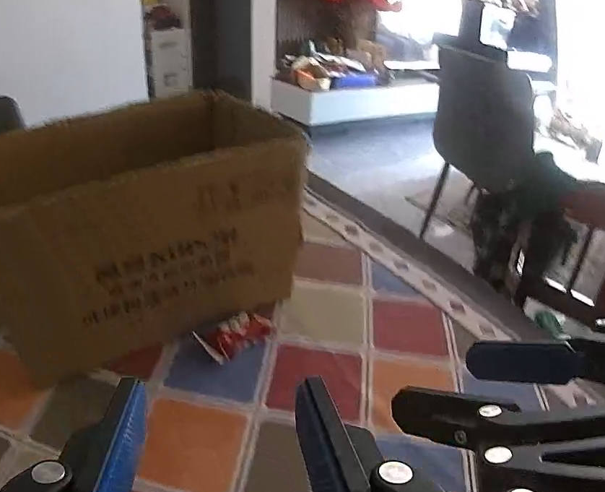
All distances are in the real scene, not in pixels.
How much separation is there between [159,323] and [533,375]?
9.78 inches

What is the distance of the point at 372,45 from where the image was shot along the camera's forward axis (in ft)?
8.62

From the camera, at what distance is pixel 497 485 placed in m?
0.09

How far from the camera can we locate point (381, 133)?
3.01 m

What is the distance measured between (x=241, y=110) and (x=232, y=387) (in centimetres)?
22.9

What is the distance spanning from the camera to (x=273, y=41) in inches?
98.81

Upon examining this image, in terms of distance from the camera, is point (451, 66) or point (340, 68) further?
point (340, 68)

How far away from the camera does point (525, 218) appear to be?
610 millimetres

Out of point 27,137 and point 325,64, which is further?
point 325,64

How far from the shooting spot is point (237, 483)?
23.9 cm

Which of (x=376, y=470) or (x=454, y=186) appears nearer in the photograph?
(x=376, y=470)

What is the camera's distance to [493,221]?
69.0 centimetres

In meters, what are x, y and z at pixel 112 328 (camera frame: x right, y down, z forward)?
(-0.130, 0.057, 0.283)

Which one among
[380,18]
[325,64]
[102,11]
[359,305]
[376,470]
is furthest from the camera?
[380,18]

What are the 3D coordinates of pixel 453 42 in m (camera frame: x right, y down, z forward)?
(1.353, -1.728, 3.396)

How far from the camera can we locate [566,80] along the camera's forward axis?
3611 mm

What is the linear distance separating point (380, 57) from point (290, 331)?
2.71m

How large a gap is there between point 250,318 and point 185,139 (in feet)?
0.59

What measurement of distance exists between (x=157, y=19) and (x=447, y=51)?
288.3 centimetres

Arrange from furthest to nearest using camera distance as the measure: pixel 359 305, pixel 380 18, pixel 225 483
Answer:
pixel 380 18 → pixel 359 305 → pixel 225 483

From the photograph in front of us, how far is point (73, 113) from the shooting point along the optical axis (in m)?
1.29

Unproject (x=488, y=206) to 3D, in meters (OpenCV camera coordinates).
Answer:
(0.311, -0.068, 0.693)

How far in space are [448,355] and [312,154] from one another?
2.33 meters
